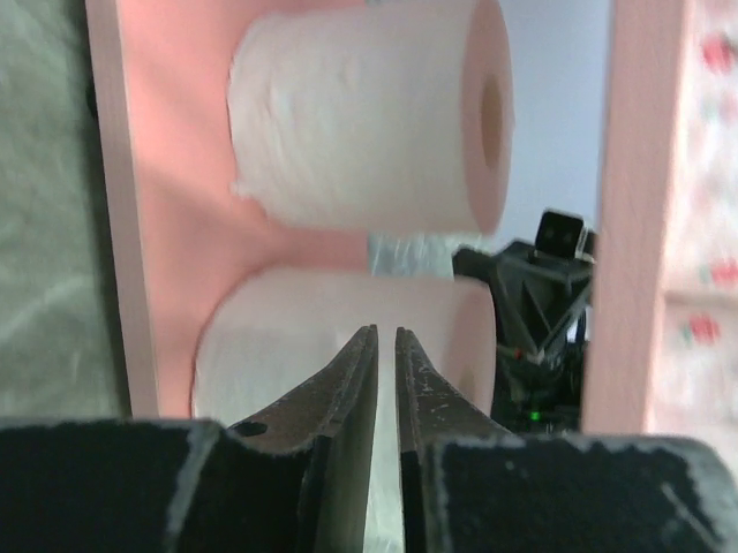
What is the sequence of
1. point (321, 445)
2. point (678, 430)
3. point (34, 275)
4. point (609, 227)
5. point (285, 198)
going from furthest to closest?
point (285, 198) → point (34, 275) → point (678, 430) → point (609, 227) → point (321, 445)

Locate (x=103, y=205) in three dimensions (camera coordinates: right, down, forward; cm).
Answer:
(-10.3, -2.8, 20.1)

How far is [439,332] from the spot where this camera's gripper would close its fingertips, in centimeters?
4.1

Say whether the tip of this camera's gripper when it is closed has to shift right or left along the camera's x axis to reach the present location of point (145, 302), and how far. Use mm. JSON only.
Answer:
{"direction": "left", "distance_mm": 87}

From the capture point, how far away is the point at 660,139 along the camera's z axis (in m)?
0.104

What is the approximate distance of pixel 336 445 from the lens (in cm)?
6.8

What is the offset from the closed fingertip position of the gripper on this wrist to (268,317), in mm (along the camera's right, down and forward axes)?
(-47, -1, 60)

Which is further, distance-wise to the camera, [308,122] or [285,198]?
[285,198]

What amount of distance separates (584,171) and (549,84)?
13.5cm

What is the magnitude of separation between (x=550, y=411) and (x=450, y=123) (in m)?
0.343

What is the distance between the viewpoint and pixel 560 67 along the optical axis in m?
0.477

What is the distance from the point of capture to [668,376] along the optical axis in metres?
0.154

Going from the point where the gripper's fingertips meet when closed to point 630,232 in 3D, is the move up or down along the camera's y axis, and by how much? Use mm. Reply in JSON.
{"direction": "up", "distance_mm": 29}

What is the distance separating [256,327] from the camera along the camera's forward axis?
8.21 inches

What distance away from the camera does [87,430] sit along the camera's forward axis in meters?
0.036

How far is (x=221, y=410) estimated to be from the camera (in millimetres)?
206

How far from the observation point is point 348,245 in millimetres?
327

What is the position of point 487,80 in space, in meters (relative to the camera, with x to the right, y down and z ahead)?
(0.050, -0.082, 0.204)

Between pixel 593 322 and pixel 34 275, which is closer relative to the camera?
pixel 593 322

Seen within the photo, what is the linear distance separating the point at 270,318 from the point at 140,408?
0.060 meters

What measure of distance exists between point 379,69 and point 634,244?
4.65 inches

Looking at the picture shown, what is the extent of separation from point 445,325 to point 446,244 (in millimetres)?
432

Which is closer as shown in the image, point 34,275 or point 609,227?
point 609,227

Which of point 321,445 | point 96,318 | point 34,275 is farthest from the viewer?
point 96,318

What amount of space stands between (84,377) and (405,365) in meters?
0.150

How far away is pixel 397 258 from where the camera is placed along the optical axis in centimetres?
47.3

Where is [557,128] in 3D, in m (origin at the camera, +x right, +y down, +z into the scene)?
(0.211, -0.166, 0.541)
